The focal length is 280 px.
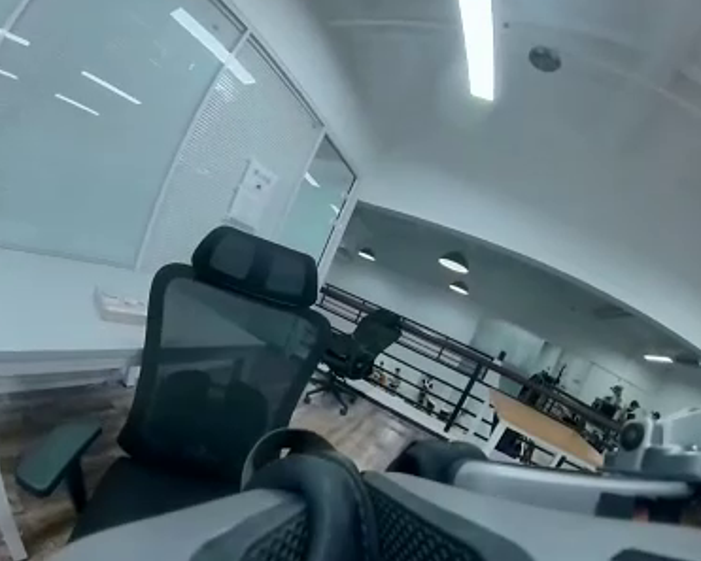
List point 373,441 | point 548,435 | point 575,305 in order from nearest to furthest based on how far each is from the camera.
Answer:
point 548,435, point 373,441, point 575,305

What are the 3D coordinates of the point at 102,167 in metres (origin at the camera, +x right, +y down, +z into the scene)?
(-1.194, -0.606, 1.117)

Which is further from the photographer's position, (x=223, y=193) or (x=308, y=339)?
(x=223, y=193)

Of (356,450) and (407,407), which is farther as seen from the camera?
(407,407)

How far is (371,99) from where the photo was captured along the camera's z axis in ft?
9.399

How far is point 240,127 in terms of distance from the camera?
1759mm

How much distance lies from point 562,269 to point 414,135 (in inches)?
84.09

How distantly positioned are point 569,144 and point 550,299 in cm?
289.1

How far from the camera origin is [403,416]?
283.6 cm

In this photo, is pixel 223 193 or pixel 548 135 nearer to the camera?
pixel 223 193

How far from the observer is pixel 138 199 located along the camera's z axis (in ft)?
4.398

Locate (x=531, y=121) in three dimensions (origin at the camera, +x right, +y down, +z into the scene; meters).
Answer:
(1.710, -1.577, 2.371)

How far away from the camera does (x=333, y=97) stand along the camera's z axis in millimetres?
2404

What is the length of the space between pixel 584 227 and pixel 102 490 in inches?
141.76

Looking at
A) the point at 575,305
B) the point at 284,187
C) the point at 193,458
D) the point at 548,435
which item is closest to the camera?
the point at 193,458

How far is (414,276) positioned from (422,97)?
283.6cm

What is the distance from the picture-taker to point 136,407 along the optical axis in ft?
1.893

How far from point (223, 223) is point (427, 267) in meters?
3.627

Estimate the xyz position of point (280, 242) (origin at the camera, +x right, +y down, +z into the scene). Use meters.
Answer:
(-0.632, -0.353, 2.565)

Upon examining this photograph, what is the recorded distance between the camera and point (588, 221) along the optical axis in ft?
7.679

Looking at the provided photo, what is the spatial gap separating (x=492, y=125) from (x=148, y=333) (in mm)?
3300

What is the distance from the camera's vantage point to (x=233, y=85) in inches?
62.43

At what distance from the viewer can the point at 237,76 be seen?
1.576 m
